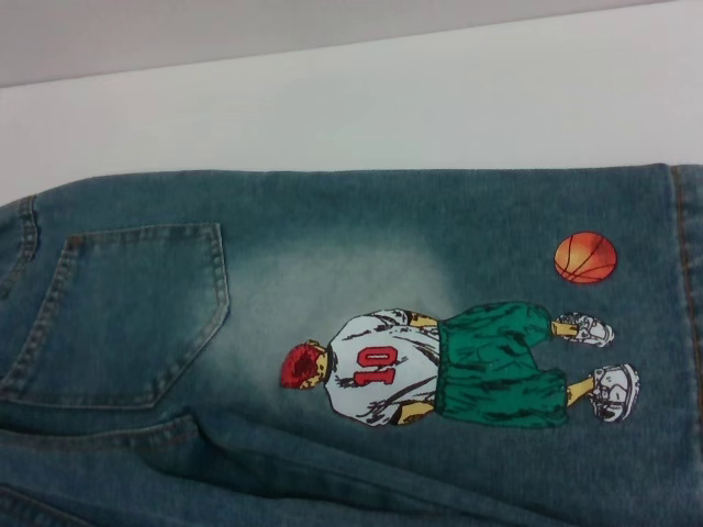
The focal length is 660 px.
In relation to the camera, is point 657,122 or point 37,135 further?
point 37,135

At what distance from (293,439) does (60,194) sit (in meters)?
0.266

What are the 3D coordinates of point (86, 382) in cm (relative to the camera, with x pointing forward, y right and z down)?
(37.9, -15.4, 6.6)

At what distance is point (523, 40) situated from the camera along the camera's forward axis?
41.8 cm

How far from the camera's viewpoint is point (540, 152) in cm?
36.6

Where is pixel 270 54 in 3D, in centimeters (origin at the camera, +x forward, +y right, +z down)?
(50.0, -6.6, -15.8)

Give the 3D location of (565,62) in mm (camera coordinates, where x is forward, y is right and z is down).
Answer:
(396, 121, -120)

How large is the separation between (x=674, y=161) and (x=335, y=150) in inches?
7.67

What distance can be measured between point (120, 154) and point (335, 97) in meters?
0.171

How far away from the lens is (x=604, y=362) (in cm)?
29.1

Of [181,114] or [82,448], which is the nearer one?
[82,448]

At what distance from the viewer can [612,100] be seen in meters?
0.368

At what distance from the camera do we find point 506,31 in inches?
16.85

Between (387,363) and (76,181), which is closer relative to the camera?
(387,363)

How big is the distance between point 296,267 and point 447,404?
0.398 ft

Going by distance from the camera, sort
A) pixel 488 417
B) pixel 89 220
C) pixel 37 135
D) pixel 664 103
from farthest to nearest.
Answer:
pixel 37 135
pixel 89 220
pixel 664 103
pixel 488 417

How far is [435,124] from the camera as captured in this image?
40.5 cm

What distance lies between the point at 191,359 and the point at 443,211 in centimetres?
16.0

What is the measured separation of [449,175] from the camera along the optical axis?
1.233ft

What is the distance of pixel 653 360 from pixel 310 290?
0.173m

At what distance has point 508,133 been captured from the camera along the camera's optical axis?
381 mm

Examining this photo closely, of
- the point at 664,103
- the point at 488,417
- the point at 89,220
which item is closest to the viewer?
the point at 488,417

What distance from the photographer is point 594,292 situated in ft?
1.016
